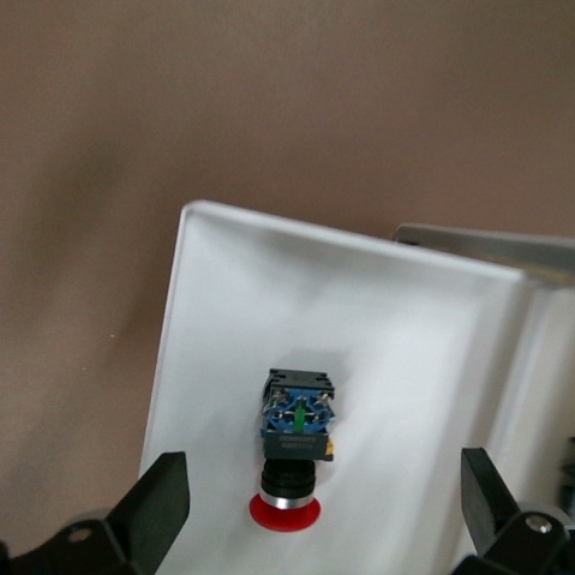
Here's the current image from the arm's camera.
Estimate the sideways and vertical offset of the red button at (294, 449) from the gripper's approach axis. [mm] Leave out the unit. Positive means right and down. -18, 26
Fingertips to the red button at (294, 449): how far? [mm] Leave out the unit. 68
